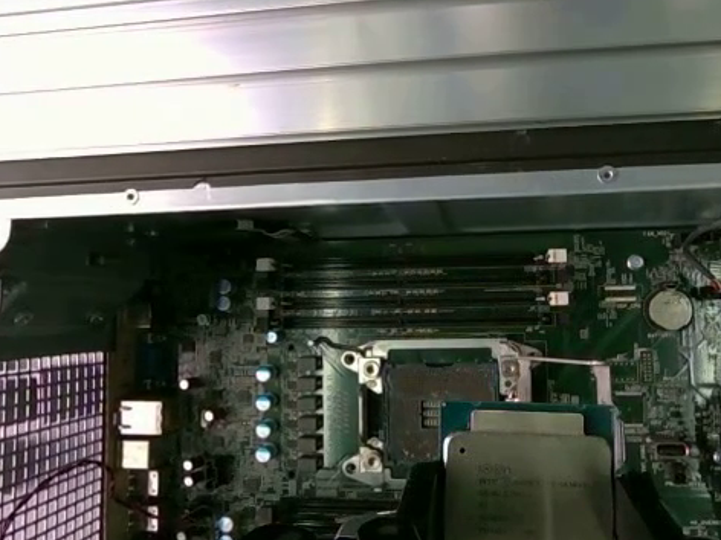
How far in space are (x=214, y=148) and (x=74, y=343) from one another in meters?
0.157

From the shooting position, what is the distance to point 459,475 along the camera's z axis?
142 millimetres

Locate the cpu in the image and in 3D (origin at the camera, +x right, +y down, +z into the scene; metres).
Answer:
(530, 516), at (0.038, 0.055, 0.135)

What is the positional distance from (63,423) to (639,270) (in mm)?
280

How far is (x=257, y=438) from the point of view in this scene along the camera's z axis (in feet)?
1.075

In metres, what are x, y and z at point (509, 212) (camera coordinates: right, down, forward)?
(0.063, -0.024, 0.253)

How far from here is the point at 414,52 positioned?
345 millimetres

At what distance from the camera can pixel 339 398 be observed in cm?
31.8

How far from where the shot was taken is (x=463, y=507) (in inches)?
5.46

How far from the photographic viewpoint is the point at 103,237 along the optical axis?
26.1 centimetres

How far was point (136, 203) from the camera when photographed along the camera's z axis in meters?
0.184

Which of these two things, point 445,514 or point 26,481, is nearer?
point 445,514

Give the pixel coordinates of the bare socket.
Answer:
(433, 403)

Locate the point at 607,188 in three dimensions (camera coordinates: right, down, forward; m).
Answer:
(0.066, -0.022, 0.156)

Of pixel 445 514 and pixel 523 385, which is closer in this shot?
pixel 445 514

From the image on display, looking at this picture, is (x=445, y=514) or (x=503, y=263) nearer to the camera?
(x=445, y=514)

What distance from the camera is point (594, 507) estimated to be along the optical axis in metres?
0.132

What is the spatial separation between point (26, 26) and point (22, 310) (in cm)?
26.7

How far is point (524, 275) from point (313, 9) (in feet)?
0.666
